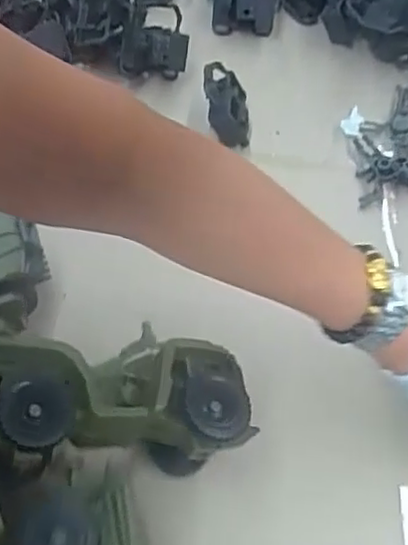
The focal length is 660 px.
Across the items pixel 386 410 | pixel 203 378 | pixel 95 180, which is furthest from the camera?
pixel 386 410

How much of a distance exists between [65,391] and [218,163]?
16.2cm

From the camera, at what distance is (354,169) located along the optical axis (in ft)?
2.08

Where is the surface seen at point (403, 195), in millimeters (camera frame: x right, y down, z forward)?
(183, -72, 626)

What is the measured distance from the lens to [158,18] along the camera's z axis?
664 millimetres

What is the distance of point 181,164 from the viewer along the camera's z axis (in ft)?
1.01

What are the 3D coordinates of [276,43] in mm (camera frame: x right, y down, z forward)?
(80, -254, 725)

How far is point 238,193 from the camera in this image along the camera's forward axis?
32.5cm

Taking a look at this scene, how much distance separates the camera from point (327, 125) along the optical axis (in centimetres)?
65.4

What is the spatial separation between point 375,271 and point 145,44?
1.200 ft

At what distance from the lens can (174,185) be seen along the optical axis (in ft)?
1.03

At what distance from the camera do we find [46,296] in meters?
0.53

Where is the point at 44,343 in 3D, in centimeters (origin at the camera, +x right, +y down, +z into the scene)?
(-9.6, 4.3, 39.2)

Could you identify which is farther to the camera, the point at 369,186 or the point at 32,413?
the point at 369,186

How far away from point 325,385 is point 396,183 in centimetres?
21.9

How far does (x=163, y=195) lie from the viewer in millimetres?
316

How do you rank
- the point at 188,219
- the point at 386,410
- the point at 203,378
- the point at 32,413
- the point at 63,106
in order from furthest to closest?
the point at 386,410, the point at 203,378, the point at 32,413, the point at 188,219, the point at 63,106

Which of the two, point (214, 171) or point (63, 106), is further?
point (214, 171)

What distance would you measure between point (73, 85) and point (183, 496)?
0.30 m

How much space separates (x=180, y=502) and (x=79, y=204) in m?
0.24

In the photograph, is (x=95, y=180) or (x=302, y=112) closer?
(x=95, y=180)

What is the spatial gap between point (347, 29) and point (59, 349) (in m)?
0.51

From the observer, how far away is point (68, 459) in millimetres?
425
